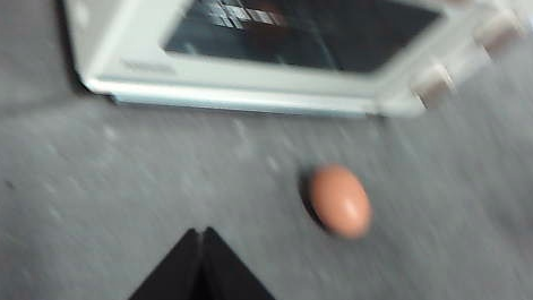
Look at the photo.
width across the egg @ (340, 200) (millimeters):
44
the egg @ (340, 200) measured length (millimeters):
63
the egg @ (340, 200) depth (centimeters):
42
